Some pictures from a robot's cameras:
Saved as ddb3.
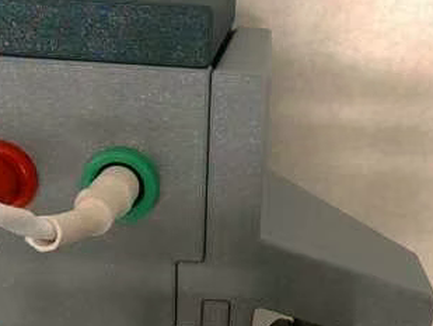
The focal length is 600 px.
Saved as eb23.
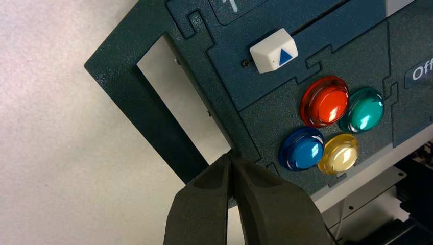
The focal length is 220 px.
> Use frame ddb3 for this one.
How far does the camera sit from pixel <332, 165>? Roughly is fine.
Pixel <332, 165> sits about 194 millimeters away.
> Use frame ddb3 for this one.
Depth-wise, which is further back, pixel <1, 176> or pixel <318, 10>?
Pixel <318, 10> is further away.
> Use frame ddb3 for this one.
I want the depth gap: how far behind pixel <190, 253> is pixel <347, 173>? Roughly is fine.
Just about 70 millimeters.
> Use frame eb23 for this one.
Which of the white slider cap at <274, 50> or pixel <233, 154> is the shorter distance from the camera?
The white slider cap at <274, 50> is closer.
